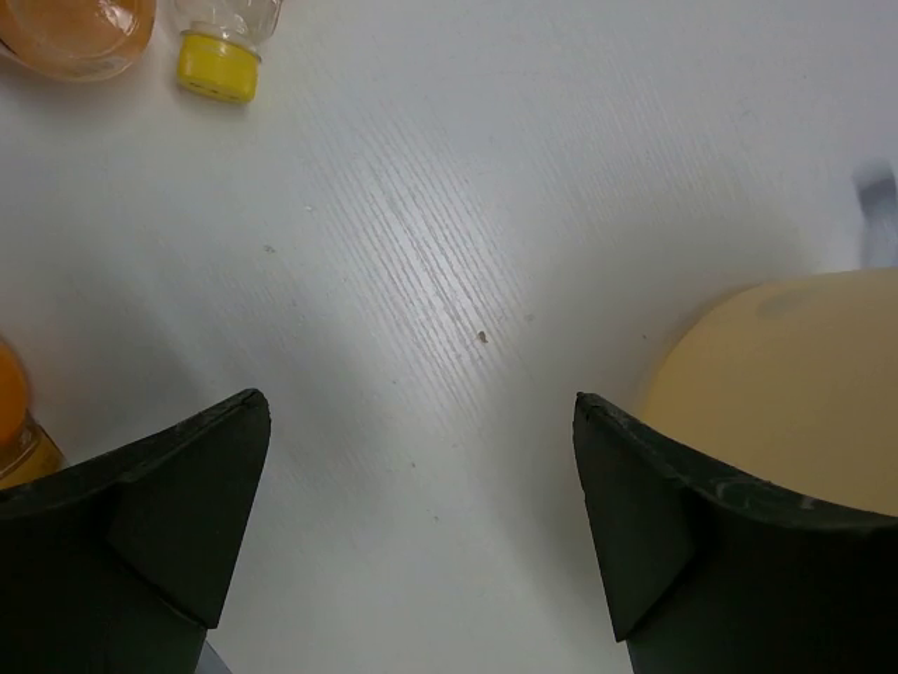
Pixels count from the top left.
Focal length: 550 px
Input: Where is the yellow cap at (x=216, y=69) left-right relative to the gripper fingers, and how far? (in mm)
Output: The TCP must translate sideways to align with the yellow cap at (x=216, y=69), by 90mm left.
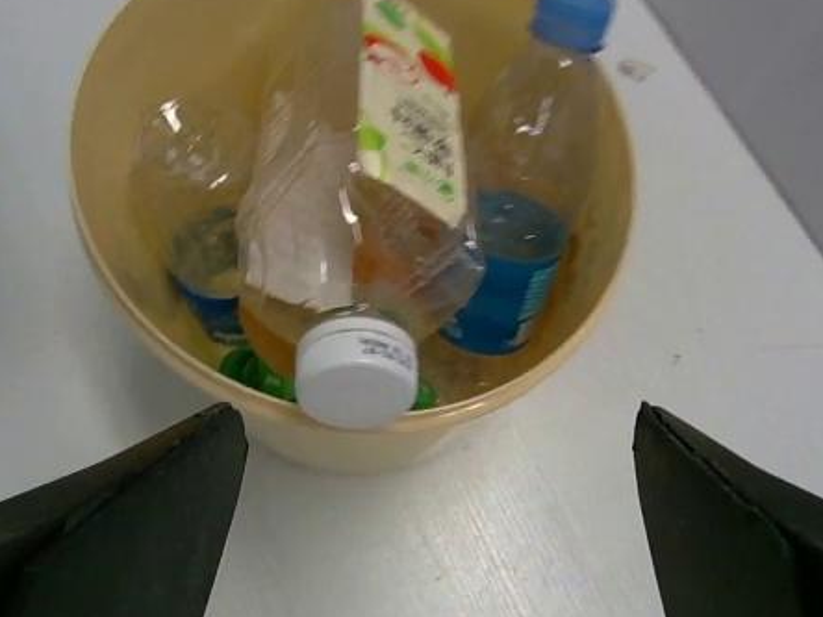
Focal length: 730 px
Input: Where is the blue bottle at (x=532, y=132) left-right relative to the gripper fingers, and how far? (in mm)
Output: The TCP must translate sideways to align with the blue bottle at (x=532, y=132), by 35mm right.
